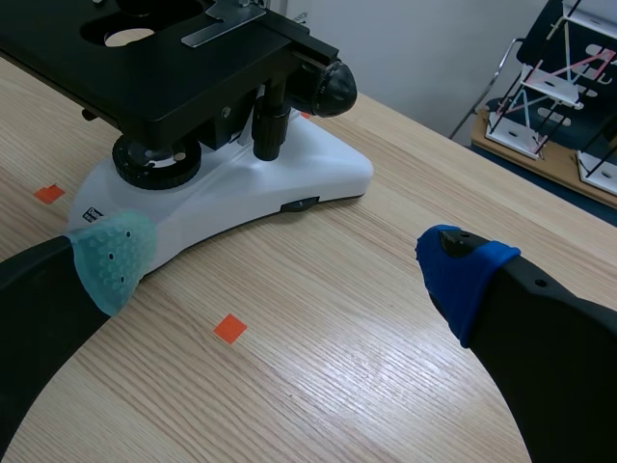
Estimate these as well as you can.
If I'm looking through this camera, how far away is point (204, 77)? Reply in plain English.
Estimated at 0.189 meters.

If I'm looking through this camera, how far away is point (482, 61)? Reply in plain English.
Estimated at 1.265 meters.

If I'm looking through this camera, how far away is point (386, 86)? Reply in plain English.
Estimated at 1.315 meters.

